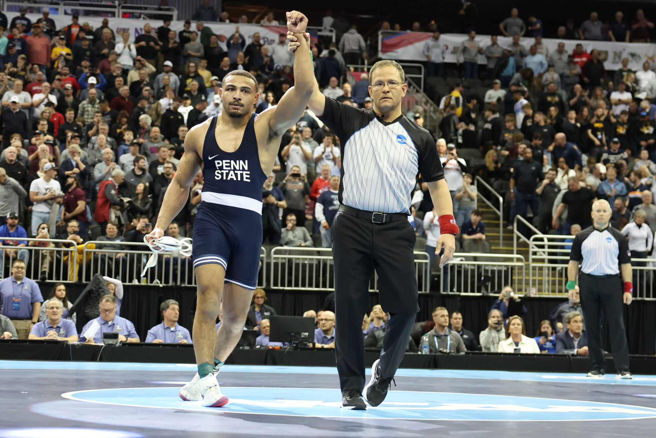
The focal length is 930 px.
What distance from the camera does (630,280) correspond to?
9.85 m

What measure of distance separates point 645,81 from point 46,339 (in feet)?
51.2

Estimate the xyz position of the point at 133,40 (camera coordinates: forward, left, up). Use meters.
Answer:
(19.89, 4.14, 3.80)

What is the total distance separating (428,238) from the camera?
14.3 meters

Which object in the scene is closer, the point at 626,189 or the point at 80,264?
the point at 80,264

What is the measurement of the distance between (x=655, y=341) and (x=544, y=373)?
423cm

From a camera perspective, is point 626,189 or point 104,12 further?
point 104,12

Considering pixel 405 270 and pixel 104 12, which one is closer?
pixel 405 270

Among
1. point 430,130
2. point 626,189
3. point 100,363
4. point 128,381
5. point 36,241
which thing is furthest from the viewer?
point 430,130

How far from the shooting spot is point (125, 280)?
13416 millimetres

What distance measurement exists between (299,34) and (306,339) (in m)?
6.85

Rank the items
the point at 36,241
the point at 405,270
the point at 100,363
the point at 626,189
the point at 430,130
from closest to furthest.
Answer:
1. the point at 405,270
2. the point at 100,363
3. the point at 36,241
4. the point at 626,189
5. the point at 430,130

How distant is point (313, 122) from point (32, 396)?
505 inches

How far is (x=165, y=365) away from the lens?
9.55m

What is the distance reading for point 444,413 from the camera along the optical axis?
4816 millimetres

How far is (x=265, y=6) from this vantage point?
2752 cm

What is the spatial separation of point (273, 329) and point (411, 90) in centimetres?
1143

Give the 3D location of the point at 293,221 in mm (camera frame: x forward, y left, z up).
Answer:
(14281, 529, -45)

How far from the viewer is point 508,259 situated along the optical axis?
1545 cm

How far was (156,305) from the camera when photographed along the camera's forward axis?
1331cm

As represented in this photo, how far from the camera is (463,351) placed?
1195 cm

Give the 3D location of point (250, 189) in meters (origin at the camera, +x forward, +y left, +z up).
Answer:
(5.28, 0.44, 0.17)

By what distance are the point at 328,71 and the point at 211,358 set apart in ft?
48.8
